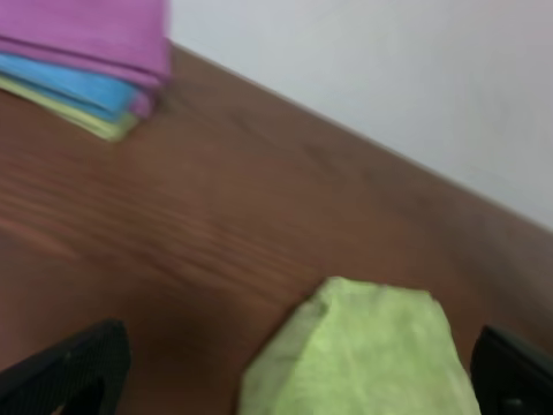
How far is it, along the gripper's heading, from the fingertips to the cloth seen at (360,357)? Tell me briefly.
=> The axial distance from the jaws to the cloth seen at (360,357) is 16.5 centimeters.
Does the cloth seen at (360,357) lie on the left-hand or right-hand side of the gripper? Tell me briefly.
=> Relative to the end effector, the cloth seen at (360,357) falls on the right.
